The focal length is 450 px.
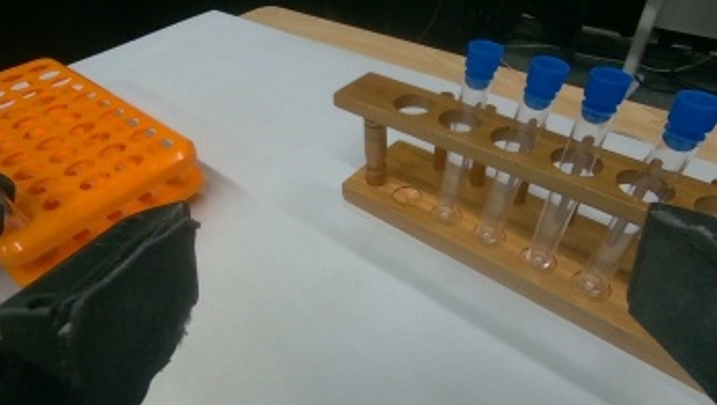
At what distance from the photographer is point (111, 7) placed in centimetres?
109.0

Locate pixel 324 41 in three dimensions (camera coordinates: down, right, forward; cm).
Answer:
(-21.0, -4.4, 57.7)

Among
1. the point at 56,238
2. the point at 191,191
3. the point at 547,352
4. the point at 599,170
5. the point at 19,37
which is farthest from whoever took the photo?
the point at 19,37

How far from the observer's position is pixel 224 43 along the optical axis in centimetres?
54.0

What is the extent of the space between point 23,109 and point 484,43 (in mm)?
346

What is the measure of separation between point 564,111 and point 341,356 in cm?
33.0

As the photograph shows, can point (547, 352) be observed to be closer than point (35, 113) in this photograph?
Yes

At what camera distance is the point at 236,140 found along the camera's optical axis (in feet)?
1.26

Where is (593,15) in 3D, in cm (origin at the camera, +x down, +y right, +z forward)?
(-84.2, 105.4, 195.2)

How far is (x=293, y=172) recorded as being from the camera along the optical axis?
0.34m

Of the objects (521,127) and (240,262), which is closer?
(521,127)

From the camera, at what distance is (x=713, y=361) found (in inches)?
2.72

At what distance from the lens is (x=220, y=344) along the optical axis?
24.0cm

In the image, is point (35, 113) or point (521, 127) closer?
point (521, 127)

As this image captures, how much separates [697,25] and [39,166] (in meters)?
1.72

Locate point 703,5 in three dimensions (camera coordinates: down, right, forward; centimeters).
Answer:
(-59.5, 103.8, 130.0)

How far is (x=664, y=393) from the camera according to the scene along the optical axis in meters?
0.21

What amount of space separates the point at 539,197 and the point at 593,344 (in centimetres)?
9.8

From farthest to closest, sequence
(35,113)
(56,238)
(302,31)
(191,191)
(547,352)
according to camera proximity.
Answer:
(302,31) > (35,113) > (191,191) > (56,238) > (547,352)

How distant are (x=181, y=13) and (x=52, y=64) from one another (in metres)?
0.96

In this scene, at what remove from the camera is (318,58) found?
0.49m

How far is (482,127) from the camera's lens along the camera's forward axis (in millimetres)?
225

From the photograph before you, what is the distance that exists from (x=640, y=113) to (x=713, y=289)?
1.378 ft
